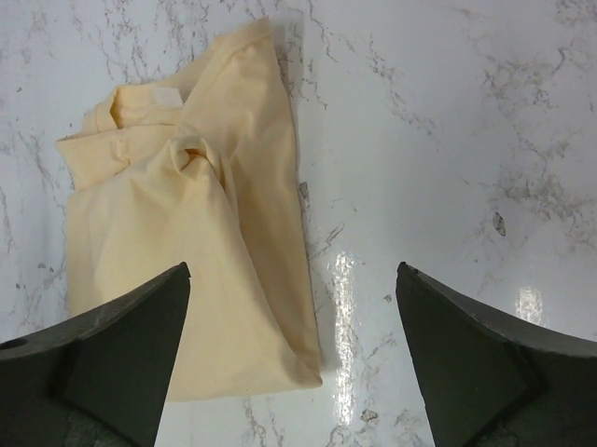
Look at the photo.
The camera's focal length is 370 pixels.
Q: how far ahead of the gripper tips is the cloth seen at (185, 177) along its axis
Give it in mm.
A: Approximately 101 millimeters.
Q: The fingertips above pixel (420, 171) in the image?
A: No.
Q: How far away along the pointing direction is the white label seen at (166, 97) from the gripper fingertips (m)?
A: About 0.199 meters.
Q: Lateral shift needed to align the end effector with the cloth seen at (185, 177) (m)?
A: About 0.072 meters left.
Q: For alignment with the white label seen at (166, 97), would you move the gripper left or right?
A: My answer: left.
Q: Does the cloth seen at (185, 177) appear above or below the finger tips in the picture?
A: In the picture, the cloth seen at (185, 177) is above the finger tips.
